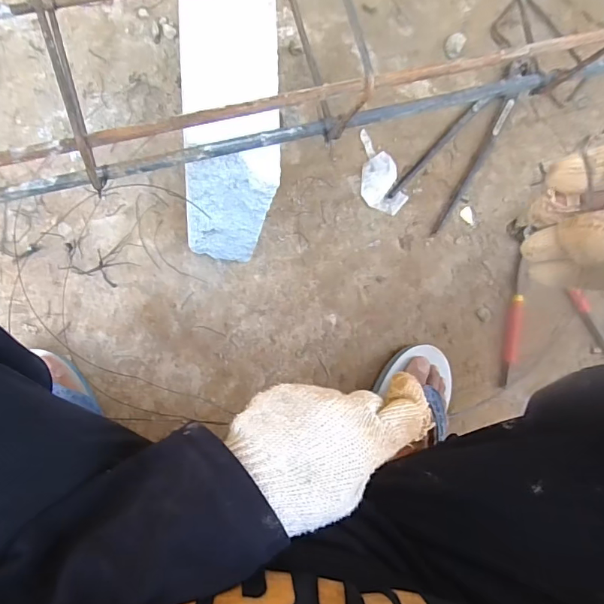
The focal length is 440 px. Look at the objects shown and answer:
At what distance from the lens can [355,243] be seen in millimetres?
591

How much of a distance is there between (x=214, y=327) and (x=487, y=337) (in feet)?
1.20

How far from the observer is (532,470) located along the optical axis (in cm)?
32.1

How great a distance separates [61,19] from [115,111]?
4.91 inches

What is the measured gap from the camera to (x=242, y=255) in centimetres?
51.8

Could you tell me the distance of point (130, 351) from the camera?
0.50 meters

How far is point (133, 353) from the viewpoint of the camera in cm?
50.3

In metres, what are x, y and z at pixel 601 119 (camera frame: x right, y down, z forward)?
(0.393, -0.235, 0.697)

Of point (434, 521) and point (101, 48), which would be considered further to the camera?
point (101, 48)

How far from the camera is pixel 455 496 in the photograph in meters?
0.33

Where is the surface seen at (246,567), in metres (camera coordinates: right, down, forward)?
(-0.029, 0.138, 0.207)

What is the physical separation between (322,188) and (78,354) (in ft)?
1.22

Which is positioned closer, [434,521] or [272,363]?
[434,521]

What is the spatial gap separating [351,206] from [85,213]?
1.086ft

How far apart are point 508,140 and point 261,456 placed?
58.6 cm

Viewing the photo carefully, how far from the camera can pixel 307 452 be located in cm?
22.7

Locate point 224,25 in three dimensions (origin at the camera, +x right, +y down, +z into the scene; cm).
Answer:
(-6.6, -21.2, 36.8)

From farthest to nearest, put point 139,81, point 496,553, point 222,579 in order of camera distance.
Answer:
point 139,81 → point 496,553 → point 222,579

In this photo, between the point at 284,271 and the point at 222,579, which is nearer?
the point at 222,579

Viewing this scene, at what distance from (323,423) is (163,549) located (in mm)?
105

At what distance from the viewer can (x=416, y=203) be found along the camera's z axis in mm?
616

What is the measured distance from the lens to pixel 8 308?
1.564ft

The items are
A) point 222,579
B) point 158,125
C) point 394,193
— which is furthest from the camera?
point 394,193
